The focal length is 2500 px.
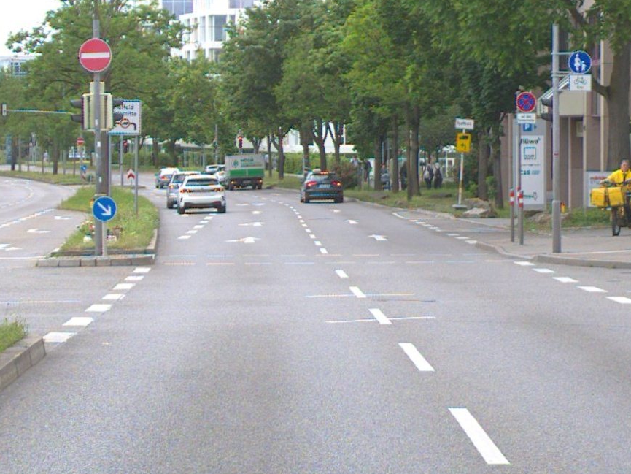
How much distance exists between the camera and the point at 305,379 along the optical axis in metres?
18.4

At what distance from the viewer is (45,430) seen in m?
14.5

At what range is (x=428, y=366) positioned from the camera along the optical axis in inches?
771

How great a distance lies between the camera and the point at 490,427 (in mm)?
15089

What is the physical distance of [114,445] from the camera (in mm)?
13847

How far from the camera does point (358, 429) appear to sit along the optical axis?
48.7 feet

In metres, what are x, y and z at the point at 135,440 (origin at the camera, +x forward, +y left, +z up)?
(14.22, 1.02, -1.15)

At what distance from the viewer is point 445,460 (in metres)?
13.4

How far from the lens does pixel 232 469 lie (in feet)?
42.3

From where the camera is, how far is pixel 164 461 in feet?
42.9

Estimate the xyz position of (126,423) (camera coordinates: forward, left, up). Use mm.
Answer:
(14840, 1120, -1099)
